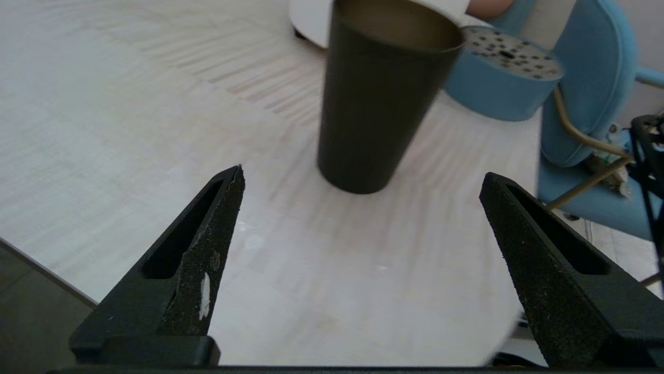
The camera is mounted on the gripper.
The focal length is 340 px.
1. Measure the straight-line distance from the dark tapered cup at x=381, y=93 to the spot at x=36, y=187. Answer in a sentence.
It's about 21.5cm.
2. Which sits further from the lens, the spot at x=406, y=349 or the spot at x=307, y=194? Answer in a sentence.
The spot at x=307, y=194 is further.
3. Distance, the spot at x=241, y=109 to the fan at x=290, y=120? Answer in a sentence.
The camera can't see the fan from here.
